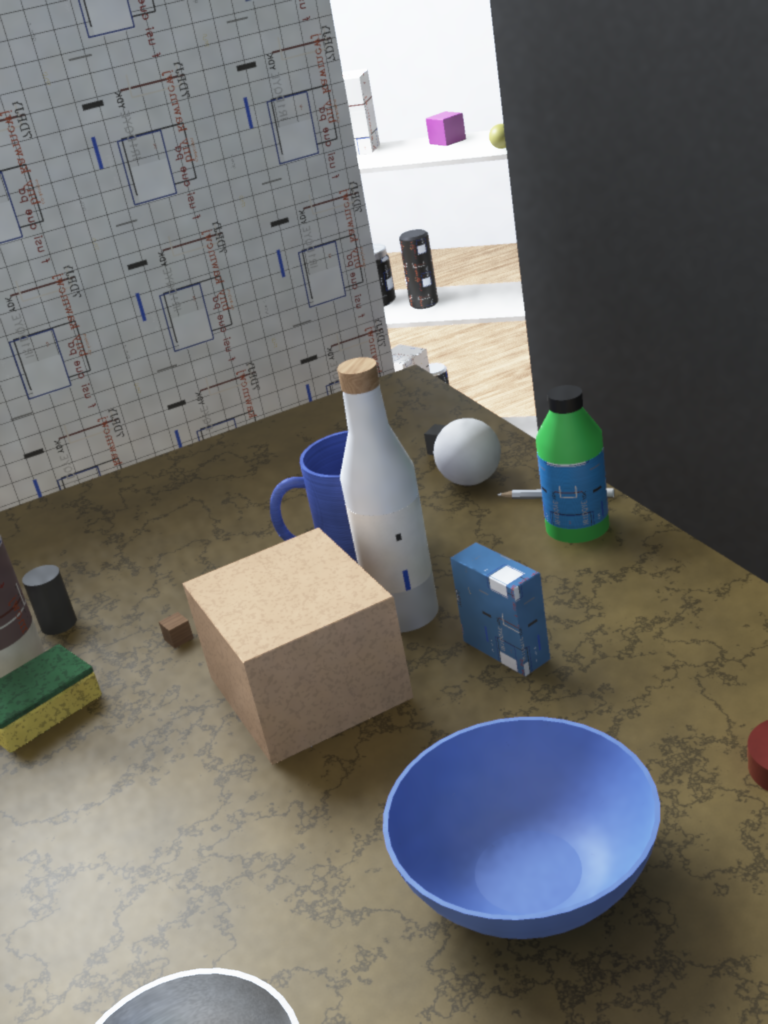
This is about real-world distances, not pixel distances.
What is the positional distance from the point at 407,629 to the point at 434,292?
1.239 metres

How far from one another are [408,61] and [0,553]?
3.322 m

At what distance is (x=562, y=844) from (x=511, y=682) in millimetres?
175

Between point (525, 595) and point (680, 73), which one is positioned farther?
point (680, 73)

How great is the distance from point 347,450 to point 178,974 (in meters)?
0.414

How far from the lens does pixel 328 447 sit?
108.7 cm

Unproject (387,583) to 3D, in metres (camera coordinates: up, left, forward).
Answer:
(-0.058, -0.003, 0.964)

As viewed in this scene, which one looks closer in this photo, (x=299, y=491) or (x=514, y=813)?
(x=514, y=813)

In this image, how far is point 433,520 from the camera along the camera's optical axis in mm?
1137

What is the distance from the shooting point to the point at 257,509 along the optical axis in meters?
1.214

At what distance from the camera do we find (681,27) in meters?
1.069

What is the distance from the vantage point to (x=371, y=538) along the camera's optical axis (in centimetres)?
94.4

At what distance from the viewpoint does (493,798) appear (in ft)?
2.570

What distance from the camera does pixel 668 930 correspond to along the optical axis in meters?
0.689

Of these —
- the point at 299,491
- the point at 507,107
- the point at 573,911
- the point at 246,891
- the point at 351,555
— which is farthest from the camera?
the point at 507,107

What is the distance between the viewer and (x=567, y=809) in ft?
2.527

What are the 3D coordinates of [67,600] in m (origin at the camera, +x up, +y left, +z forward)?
(-0.080, 0.288, 1.072)
